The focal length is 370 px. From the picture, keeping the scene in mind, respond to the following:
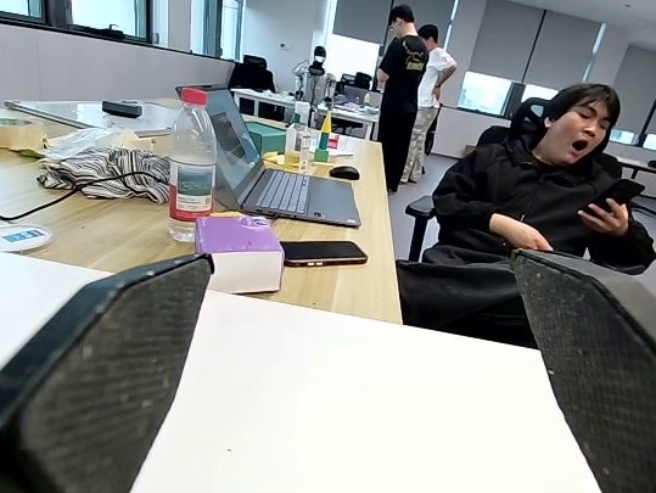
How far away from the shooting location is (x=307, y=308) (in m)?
0.475

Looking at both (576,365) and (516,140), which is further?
(516,140)

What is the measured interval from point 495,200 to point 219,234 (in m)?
0.877

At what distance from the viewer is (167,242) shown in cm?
61.0

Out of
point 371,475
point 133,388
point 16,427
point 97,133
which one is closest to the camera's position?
point 16,427

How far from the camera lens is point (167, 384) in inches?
3.15

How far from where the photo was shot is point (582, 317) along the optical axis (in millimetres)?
67

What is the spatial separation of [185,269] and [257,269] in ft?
1.336

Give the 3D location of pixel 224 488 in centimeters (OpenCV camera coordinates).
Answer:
(-7.1, 16.7, 26.0)

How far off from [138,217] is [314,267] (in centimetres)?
32.6

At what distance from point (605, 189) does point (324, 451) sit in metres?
1.005

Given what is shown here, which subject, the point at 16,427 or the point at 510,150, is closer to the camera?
the point at 16,427

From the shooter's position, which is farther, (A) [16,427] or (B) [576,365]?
(B) [576,365]

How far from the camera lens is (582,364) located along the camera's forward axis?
6.7 cm

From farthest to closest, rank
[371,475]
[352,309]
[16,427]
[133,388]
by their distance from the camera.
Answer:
1. [352,309]
2. [371,475]
3. [133,388]
4. [16,427]

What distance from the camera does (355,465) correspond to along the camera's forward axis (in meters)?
0.289

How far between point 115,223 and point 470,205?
89.9 cm

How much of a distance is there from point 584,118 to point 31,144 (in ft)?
4.605

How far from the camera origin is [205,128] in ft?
1.887

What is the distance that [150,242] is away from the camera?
602 mm

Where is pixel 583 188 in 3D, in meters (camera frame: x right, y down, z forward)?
(0.723, -0.165, 0.998)

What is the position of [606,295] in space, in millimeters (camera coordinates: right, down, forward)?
(49, 9, 62)

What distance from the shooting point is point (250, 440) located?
11.69 inches
